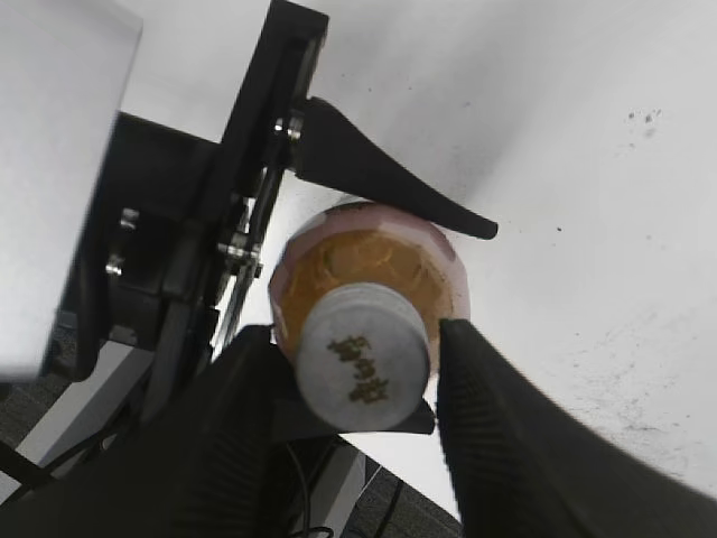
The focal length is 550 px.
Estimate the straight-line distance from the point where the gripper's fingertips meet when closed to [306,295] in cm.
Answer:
3.1

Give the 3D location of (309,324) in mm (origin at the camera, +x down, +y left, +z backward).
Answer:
(16, 11, -113)

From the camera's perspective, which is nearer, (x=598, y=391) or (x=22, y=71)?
(x=22, y=71)

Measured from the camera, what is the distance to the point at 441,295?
0.513 feet

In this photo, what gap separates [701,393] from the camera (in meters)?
0.33

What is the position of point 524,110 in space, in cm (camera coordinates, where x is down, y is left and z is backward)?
(-7.8, -9.3, -31.2)

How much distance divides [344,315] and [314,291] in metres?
0.04

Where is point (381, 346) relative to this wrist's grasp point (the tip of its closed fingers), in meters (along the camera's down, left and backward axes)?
(-0.006, -0.005, 0.012)

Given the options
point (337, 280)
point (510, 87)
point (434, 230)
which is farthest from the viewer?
point (510, 87)

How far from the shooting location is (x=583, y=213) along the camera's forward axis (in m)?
0.32

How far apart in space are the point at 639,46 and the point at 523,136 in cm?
7.6

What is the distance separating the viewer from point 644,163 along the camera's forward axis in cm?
31.2

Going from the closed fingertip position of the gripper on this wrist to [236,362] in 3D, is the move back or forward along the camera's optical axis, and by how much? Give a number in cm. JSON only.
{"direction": "back", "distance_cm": 2.4}

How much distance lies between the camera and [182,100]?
322mm

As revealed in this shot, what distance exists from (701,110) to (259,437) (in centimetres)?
31.0

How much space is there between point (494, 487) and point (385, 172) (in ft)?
0.34

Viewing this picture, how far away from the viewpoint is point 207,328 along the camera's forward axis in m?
0.17

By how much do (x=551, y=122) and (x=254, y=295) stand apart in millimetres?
202

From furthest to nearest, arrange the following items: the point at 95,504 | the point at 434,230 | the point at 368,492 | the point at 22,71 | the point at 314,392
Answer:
the point at 368,492 > the point at 434,230 > the point at 314,392 > the point at 22,71 > the point at 95,504

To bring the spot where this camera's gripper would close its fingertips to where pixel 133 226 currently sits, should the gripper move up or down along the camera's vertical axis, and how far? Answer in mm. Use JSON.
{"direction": "up", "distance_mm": 30}

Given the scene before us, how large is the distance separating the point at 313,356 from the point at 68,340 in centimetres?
8.5

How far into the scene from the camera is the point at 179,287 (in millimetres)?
137

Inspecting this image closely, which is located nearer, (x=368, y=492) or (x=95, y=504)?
(x=95, y=504)

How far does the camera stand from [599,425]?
0.34m

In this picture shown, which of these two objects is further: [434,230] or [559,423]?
[434,230]

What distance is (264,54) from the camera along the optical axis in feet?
0.51

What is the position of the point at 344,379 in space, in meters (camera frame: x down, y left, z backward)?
(0.026, 0.003, -0.110)
